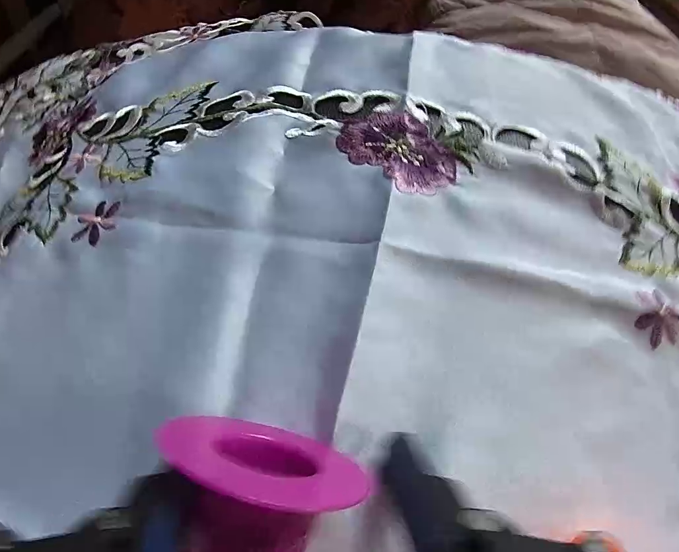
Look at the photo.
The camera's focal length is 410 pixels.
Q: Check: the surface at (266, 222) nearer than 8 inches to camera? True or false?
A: true
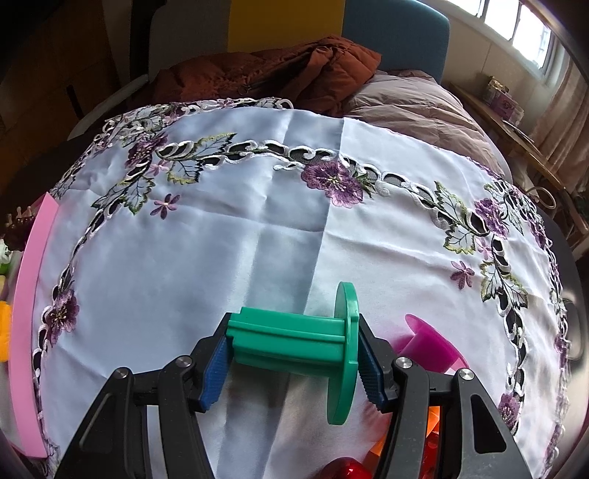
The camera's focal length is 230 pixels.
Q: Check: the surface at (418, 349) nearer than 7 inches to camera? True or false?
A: true
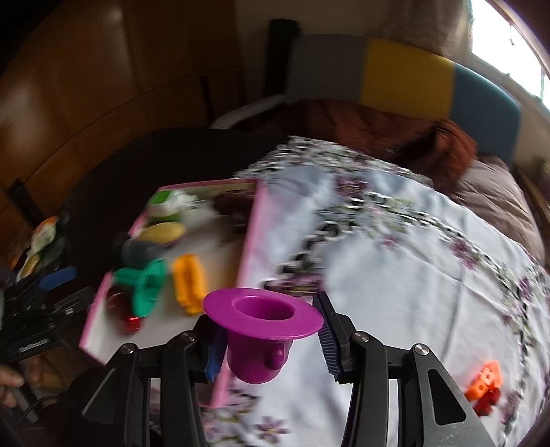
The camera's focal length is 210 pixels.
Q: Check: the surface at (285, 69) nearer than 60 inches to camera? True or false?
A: true
